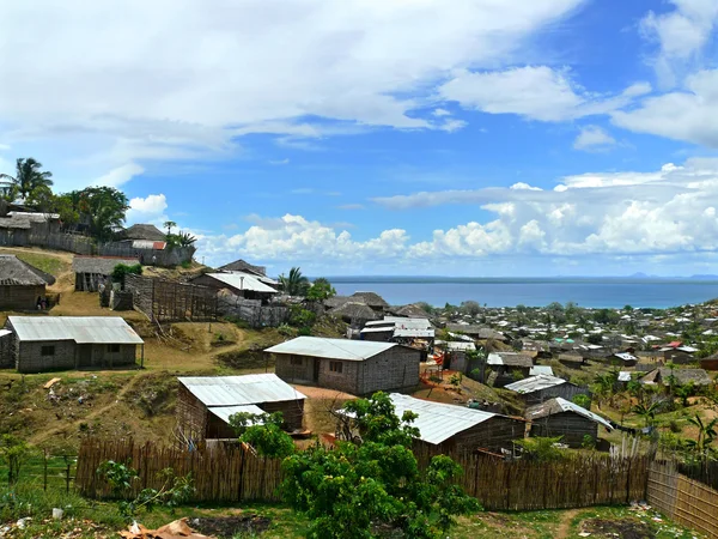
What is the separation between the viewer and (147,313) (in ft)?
119

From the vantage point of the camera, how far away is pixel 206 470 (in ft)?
47.2

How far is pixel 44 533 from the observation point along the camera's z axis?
1046cm

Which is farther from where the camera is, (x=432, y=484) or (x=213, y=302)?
(x=213, y=302)

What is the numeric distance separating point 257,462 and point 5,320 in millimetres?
22576

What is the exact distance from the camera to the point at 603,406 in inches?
1633

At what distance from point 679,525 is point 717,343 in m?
54.4

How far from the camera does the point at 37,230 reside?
160ft

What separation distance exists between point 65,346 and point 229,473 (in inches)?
617

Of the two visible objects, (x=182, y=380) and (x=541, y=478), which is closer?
(x=541, y=478)

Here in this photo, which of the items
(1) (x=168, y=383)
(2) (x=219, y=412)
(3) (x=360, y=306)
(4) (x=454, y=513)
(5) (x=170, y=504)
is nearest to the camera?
(4) (x=454, y=513)

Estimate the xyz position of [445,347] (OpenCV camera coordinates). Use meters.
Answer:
(6.14, 5.55, 43.09)

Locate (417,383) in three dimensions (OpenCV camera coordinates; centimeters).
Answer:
(303, 596, 3173)

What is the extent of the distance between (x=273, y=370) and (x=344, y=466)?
80.6 feet

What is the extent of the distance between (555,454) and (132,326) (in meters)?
24.1

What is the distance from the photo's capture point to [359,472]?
9875mm

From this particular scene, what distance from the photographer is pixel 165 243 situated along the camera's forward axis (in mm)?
52812

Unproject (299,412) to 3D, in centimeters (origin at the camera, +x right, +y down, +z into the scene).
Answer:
(-227, 548, 2331)

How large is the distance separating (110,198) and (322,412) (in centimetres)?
4375

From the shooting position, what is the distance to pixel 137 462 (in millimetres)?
14008

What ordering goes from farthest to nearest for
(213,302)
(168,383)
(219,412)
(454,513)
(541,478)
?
(213,302) > (168,383) > (219,412) > (541,478) > (454,513)

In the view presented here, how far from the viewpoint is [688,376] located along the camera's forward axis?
4203 centimetres

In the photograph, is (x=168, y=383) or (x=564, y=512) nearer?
(x=564, y=512)
